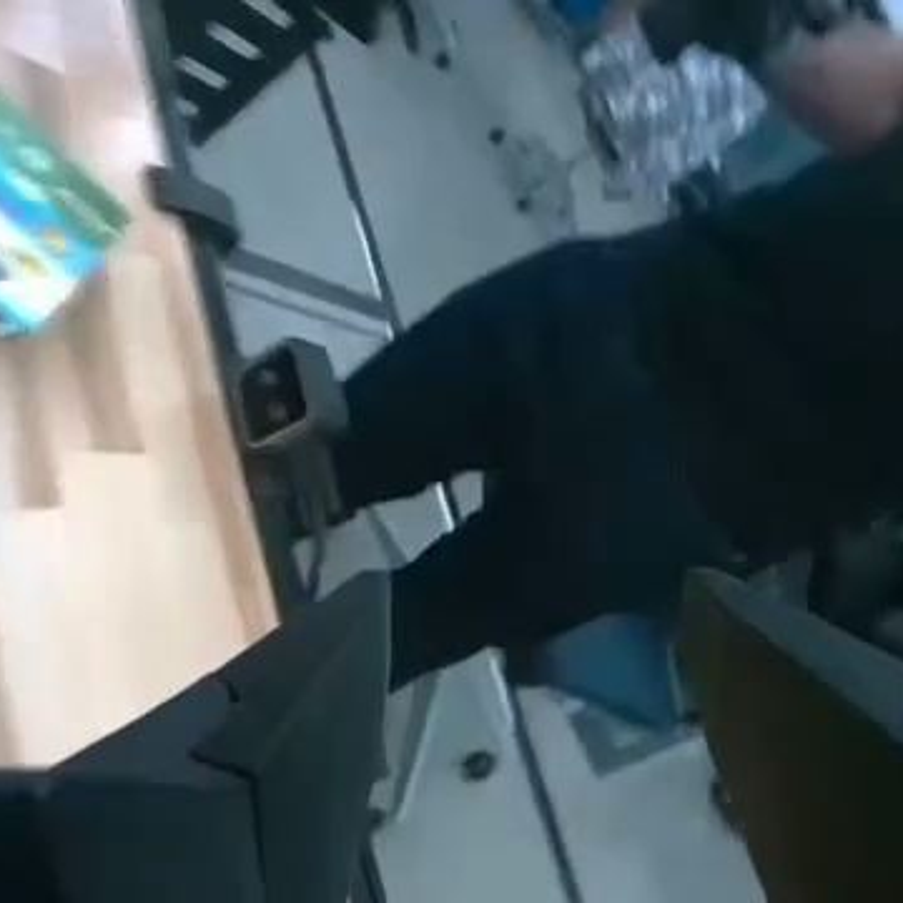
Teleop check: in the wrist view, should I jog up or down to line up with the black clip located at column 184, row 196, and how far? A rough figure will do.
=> Go 40 mm up.
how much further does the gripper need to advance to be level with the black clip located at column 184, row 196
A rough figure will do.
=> Approx. 362 mm.
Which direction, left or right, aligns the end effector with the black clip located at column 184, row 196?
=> Easy: left.
